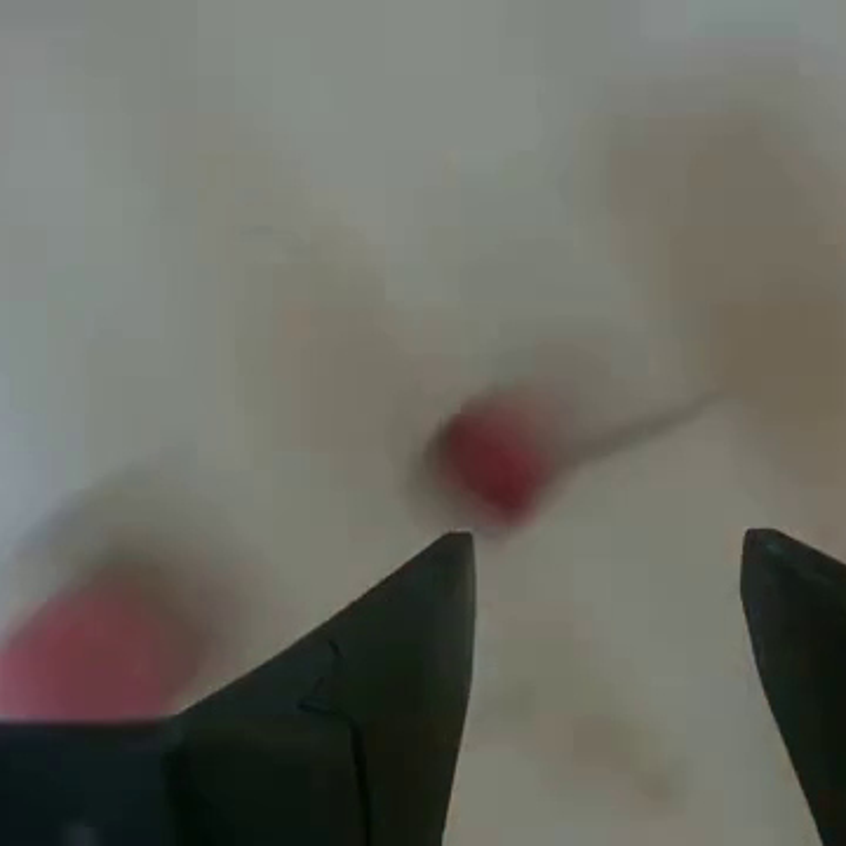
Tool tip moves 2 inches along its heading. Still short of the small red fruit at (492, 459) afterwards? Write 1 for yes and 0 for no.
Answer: 0
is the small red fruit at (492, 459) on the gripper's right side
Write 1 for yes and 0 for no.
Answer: 0
